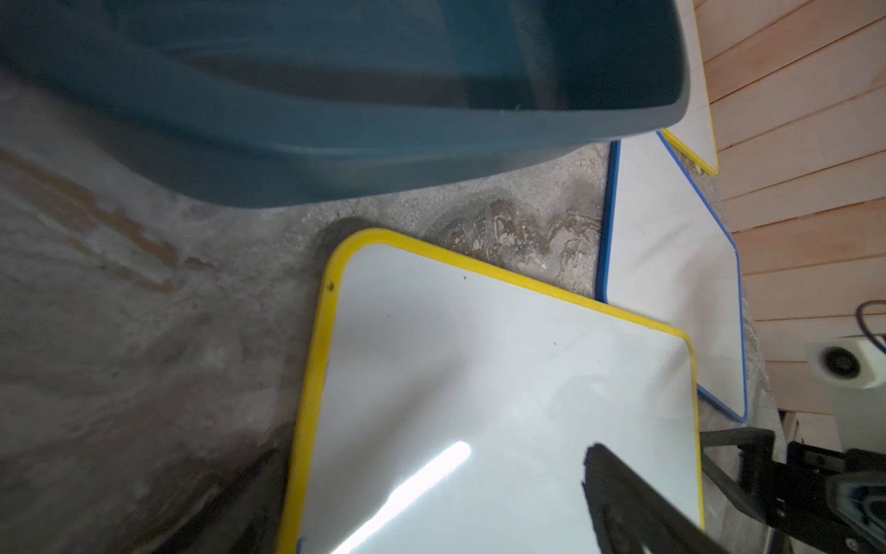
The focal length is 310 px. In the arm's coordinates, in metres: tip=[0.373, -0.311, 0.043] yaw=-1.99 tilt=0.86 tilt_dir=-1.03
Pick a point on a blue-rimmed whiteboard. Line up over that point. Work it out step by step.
Blue-rimmed whiteboard: pixel (669, 272)
Spot straight below the gripper: (394, 438)
Error right in the image ≈ 0.265 m
Error up in the image ≈ 0.093 m
Image right, in the arm's axes = (cos(yaw), sin(yaw)) = (cos(-1.99), sin(-1.99)) = (-0.407, -0.913)
Image up, in the arm's axes = (-sin(yaw), cos(yaw)) = (0.913, -0.407)
Move = error right * image right + error up * image up = 0.265 * (-0.407, -0.913) + 0.093 * (0.913, -0.407) = (-0.023, -0.280) m
New position = tip + move = (0.373, -0.311) + (-0.023, -0.280) = (0.350, -0.591) m
Length of the move = sqrt((-0.023)^2 + (-0.280)^2) = 0.281 m
Lined up before the move (within 0.02 m)? 0.281 >= 0.02, so no
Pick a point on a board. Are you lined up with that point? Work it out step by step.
Board: pixel (475, 372)
Spot straight below the gripper: (394, 438)
Error right in the image ≈ 0.040 m
Error up in the image ≈ 0.021 m
Image right, in the arm's axes = (cos(yaw), sin(yaw)) = (cos(-1.99), sin(-1.99)) = (-0.407, -0.913)
Image up, in the arm's axes = (-sin(yaw), cos(yaw)) = (0.913, -0.407)
Move = error right * image right + error up * image up = 0.040 * (-0.407, -0.913) + 0.021 * (0.913, -0.407) = (0.003, -0.045) m
New position = tip + move = (0.373, -0.311) + (0.003, -0.045) = (0.376, -0.356) m
Length of the move = sqrt(0.003^2 + (-0.045)^2) = 0.045 m
Lined up (within 0.02 m)? 0.045 >= 0.02, so no
